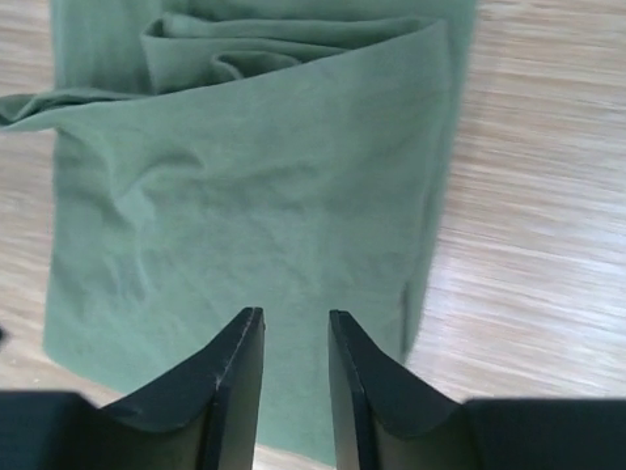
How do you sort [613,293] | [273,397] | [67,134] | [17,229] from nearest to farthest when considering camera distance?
[613,293]
[273,397]
[67,134]
[17,229]

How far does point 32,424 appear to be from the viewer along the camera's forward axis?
0.108ft

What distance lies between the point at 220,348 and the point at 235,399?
0.016 meters

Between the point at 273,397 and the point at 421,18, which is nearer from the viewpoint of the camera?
the point at 421,18

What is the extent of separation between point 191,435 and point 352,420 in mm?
34

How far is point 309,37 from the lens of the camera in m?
0.192

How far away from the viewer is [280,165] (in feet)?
0.650

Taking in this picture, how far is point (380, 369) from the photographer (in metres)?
0.096

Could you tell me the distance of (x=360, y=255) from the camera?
0.202 metres

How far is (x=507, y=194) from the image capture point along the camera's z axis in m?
0.205

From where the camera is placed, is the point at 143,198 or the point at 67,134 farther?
the point at 67,134

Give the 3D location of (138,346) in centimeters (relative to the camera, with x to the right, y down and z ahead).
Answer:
(-8.6, 5.5, 24.7)

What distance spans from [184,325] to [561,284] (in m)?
0.163

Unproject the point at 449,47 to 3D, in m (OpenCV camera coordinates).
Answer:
(0.050, -0.069, 0.193)

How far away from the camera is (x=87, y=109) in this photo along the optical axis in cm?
20.6

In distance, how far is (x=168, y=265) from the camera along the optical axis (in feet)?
0.742

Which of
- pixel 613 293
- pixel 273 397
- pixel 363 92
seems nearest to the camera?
pixel 363 92

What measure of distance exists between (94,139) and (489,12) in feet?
0.552

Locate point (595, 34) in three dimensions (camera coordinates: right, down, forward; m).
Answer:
(0.098, -0.070, 0.182)

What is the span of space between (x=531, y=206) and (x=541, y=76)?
0.048m

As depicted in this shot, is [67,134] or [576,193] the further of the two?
[67,134]

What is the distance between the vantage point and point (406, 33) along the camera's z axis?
185mm

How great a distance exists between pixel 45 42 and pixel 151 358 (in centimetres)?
16.5
